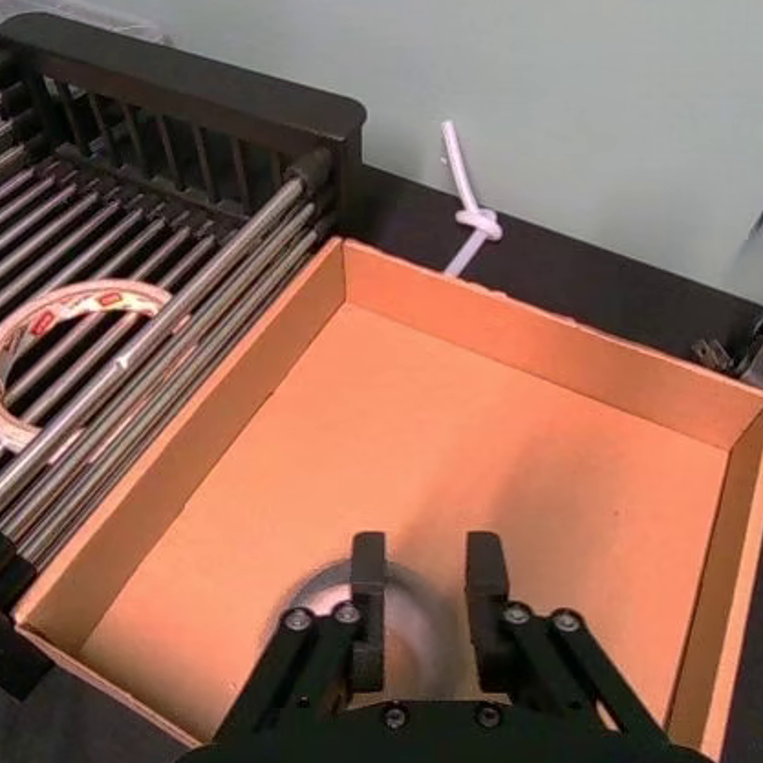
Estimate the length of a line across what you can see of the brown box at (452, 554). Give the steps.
Actual size ≈ 19.9 cm
Edges: (151, 448), (738, 656)
Size in the image = √((738 − 151)² + (656 − 448)²) = 623 px
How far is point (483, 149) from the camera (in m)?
0.393
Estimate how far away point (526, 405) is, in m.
0.315
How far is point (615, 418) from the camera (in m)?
0.311
